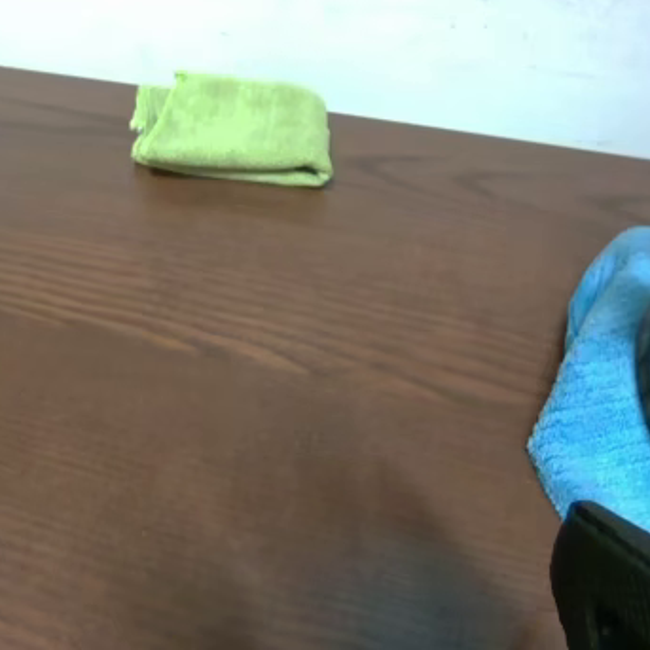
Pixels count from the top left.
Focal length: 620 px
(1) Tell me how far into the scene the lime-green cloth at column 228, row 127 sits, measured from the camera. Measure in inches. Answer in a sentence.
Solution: The lime-green cloth at column 228, row 127 lies at roughly 18.6 in from the camera.
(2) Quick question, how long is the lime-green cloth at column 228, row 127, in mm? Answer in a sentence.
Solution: Tip to tip, the lime-green cloth at column 228, row 127 measures about 157 mm.
